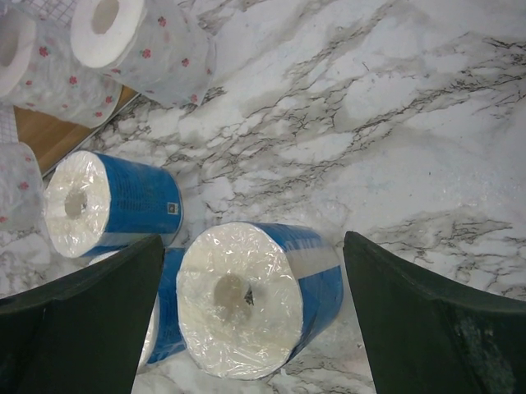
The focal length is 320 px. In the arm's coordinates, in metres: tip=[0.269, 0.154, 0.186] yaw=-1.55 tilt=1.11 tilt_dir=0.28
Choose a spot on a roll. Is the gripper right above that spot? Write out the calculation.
Roll: at (260, 287)
Going straight down, the gripper lands at: (345, 247)
Error right in the image ≈ -0.033 m
Error up in the image ≈ -0.028 m
Image right, in the arm's axes = (cos(yaw), sin(yaw)) = (cos(-1.55), sin(-1.55)) = (0.021, -1.000)
Image up, in the arm's axes = (-sin(yaw), cos(yaw)) = (1.000, 0.021)
Move = error right × image right + error up × image up = -0.033 × (0.021, -1.000) + (-0.028) × (1.000, 0.021) = (-0.029, 0.032) m
New position = tip + move = (0.269, 0.154) + (-0.029, 0.032) = (0.240, 0.186) m
Distance to move = √((-0.029)² + 0.032²) = 0.043 m
Lined up (within 0.02 m)? 0.043 ≥ 0.02, so no
